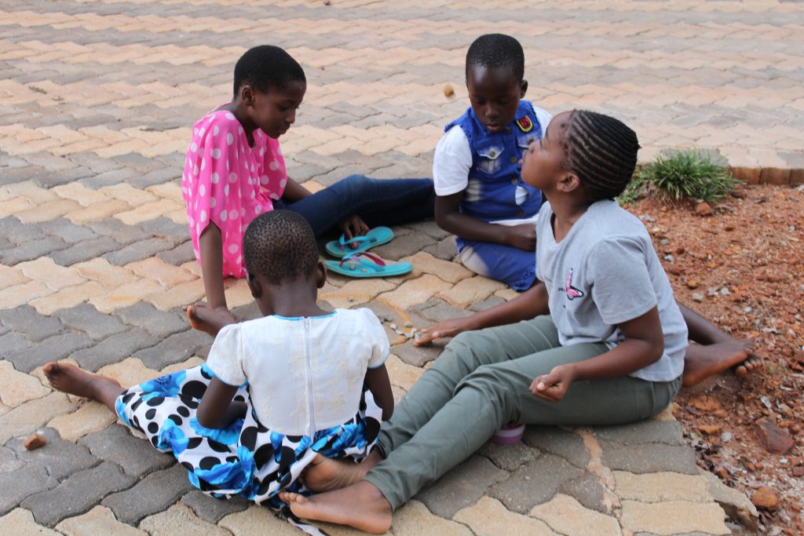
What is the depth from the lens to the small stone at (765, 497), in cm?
255.5
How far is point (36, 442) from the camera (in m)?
2.463
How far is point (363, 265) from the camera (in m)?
3.600
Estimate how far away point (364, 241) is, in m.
3.818
